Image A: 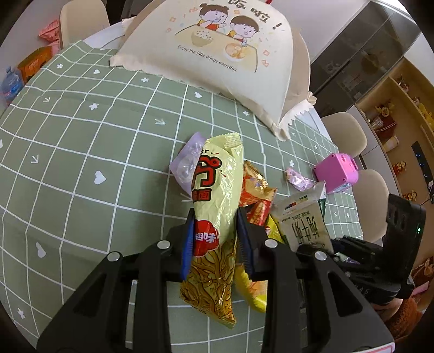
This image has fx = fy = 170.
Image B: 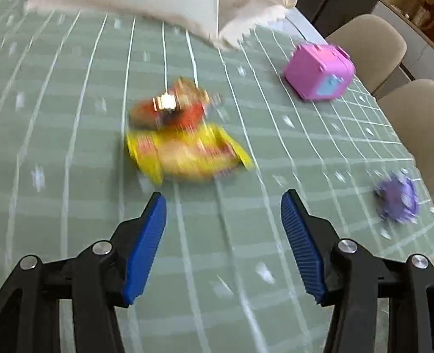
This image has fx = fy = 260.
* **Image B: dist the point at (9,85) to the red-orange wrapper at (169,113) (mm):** 204
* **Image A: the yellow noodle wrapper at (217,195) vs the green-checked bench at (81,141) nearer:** yellow noodle wrapper
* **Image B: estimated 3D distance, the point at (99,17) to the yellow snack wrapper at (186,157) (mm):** 311
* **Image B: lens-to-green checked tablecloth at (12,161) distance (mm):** 186
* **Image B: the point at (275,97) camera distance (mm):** 365
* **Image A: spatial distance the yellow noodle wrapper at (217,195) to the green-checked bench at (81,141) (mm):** 168
